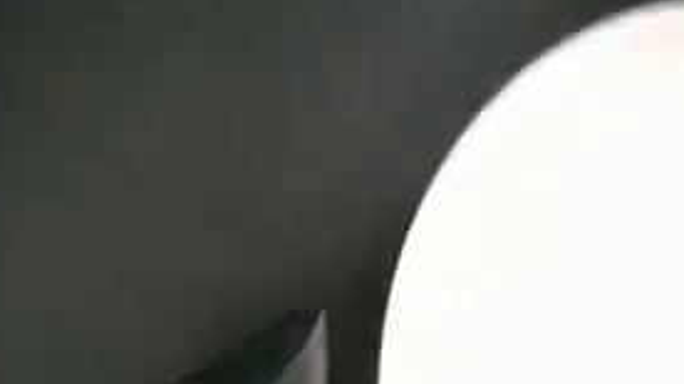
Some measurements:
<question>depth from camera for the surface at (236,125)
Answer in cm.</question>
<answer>21.3 centimetres</answer>
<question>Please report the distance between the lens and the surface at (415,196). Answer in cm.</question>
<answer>21.4 centimetres</answer>
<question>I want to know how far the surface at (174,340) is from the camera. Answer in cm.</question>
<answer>20.2 centimetres</answer>
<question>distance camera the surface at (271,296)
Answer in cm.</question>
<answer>20.6 centimetres</answer>
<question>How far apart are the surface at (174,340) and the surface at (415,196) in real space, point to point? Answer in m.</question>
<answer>0.071 metres</answer>
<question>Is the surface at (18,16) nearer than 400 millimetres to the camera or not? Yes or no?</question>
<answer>yes</answer>
